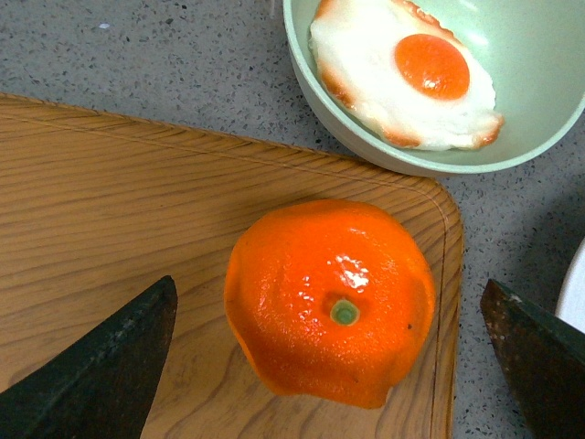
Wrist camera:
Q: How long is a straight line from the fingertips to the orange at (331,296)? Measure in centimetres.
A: 0.4 cm
